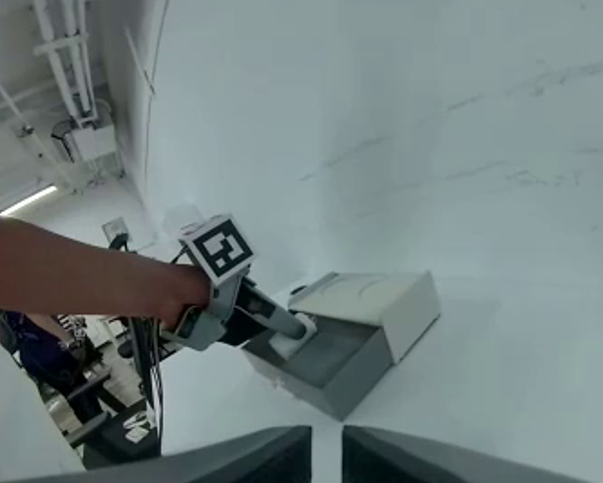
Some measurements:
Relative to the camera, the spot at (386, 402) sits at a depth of 27.0 centimetres.
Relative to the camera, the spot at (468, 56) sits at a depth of 33.8 centimetres.
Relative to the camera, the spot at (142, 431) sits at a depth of 78.6 centimetres.
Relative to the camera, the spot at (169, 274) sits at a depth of 30.6 centimetres.
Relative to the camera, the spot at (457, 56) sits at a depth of 35.0 centimetres.
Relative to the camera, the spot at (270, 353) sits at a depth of 38.2 centimetres.
